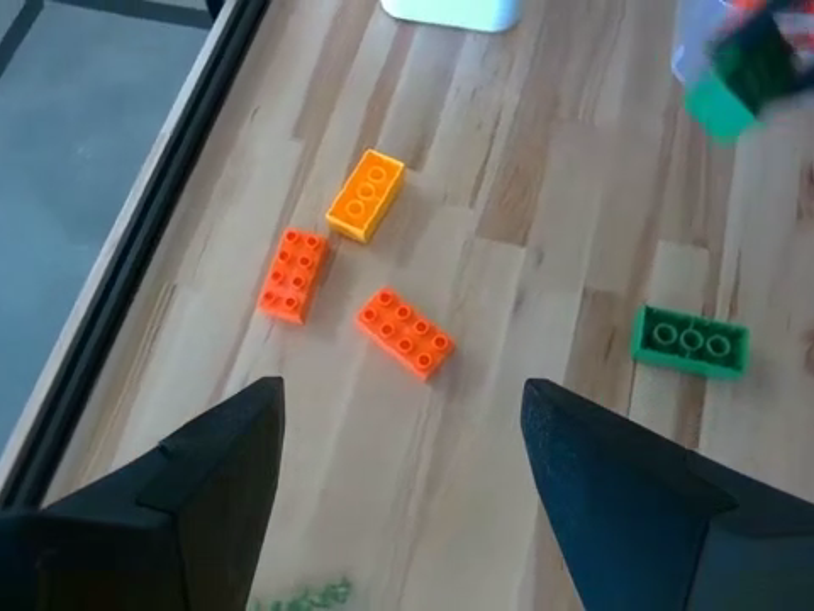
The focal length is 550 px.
- Sweeping left in the camera image, does the gripper travel toward or away from the orange brick at pixel (285, 296)?
- toward
- Viewing the camera frame correctly, on which side of the gripper is the orange brick at pixel (285, 296), left or right?
- left
